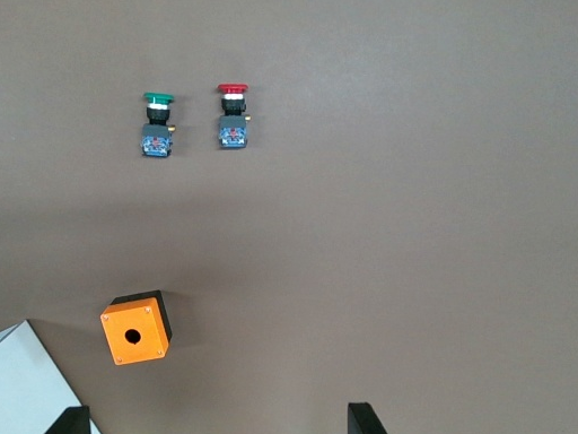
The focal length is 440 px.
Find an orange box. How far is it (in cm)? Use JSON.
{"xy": [134, 321], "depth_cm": 58.7}
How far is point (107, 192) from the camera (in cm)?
60.2
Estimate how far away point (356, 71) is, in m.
0.555
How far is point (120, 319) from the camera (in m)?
0.587
